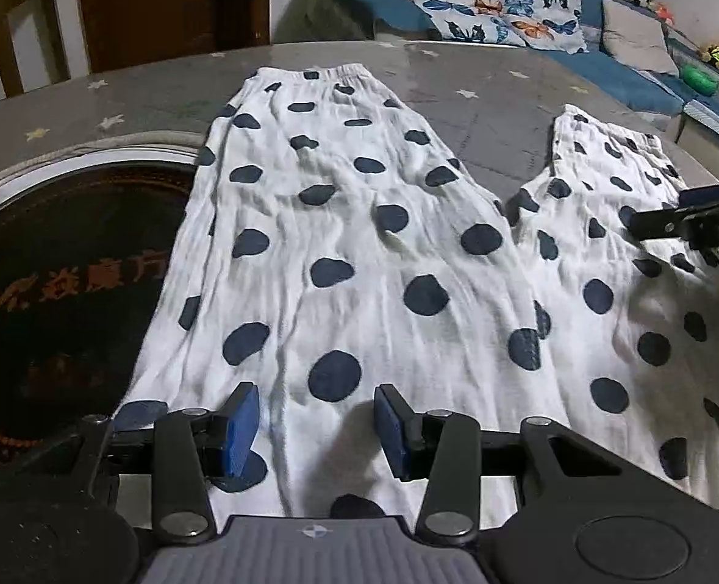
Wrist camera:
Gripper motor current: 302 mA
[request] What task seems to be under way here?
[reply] Laying out or folding clothes
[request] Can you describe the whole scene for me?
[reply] Two white pieces of clothing with dark polka dots are laid out on a grey table decorated with stars, beside a round dark inset. Black gripper parts show along the bottom and at the right edge. Behind the table is blue seating with cushions, one of them patterned with butterflies.
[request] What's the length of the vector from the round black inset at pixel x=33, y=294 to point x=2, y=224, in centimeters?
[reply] 8.6 cm
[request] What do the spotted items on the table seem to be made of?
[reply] Thin, wrinkled fabric
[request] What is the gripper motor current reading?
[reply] The gripper motor current is 302 mA.
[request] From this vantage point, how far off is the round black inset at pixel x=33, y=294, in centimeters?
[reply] 19.7 cm
